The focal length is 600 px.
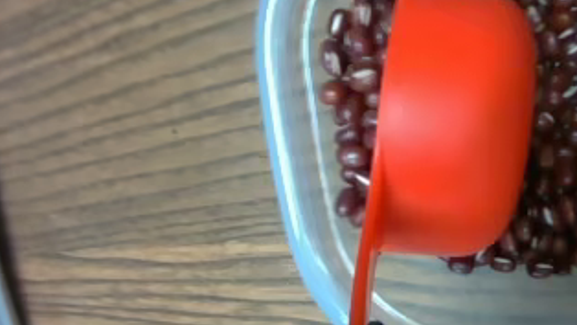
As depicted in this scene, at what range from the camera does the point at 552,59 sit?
0.153 metres

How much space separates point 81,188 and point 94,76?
0.158ft

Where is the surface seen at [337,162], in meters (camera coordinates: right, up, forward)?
(0.012, 0.000, 0.144)

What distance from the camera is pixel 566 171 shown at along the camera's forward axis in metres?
0.154

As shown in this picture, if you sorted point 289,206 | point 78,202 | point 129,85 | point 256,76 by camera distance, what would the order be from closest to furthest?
point 289,206, point 256,76, point 129,85, point 78,202

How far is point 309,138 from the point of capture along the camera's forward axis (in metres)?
0.142

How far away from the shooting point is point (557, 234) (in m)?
0.155

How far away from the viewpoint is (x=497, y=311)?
19.3cm

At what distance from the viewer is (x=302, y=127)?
0.459 feet

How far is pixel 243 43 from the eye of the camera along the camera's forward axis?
0.728 ft

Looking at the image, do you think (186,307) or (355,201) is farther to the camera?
(186,307)

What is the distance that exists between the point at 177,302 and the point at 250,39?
0.111 m

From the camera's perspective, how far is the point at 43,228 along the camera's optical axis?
10.99 inches

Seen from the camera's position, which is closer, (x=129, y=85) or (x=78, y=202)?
(x=129, y=85)

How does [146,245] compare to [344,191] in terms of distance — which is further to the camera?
[146,245]

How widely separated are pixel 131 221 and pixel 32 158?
0.186 ft

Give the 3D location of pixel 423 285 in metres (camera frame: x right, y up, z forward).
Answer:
(0.047, -0.043, 0.203)

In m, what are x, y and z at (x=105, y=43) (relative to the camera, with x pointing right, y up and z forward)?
(-0.072, 0.048, 0.249)

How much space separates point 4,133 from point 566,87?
0.776 ft

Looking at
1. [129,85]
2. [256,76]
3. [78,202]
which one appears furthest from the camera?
[78,202]

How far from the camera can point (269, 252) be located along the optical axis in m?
0.229

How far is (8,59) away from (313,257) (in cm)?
19.6

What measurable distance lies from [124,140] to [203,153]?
0.122ft
